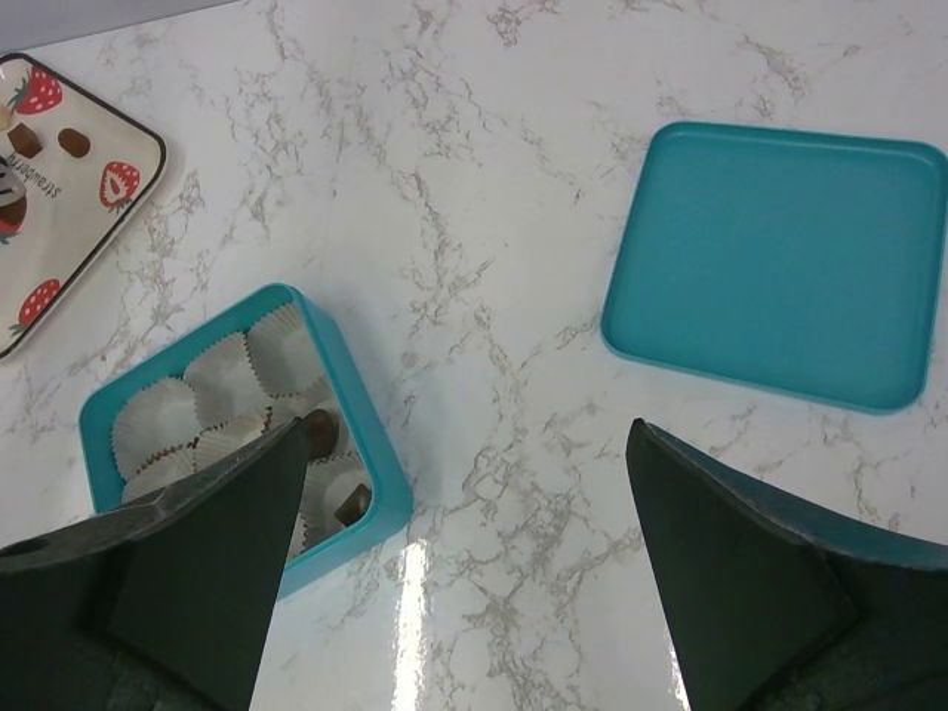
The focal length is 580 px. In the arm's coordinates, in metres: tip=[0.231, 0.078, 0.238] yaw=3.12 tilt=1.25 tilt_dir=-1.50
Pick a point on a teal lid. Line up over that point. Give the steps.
Teal lid: pixel (778, 259)
Going straight down, the gripper lands at: (565, 520)
Offset right in the picture ≈ 0.150 m
Offset up in the picture ≈ 0.160 m
Picture right, in the arm's axes = (cos(yaw), sin(yaw)) = (cos(3.12), sin(3.12)) = (-1.000, 0.022)
Picture up, in the arm's axes = (-sin(yaw), cos(yaw)) = (-0.022, -1.000)
Move = offset right × picture right + offset up × picture up = 0.150 × (-1.000, 0.022) + 0.160 × (-0.022, -1.000) = (-0.154, -0.157) m
Target = tip + move = (0.231, 0.078) + (-0.154, -0.157) = (0.077, -0.079) m
Length of the move = √((-0.154)² + (-0.157)²) = 0.220 m
Lined up before moving (within 0.02 m)? 0.220 ≥ 0.02, so no
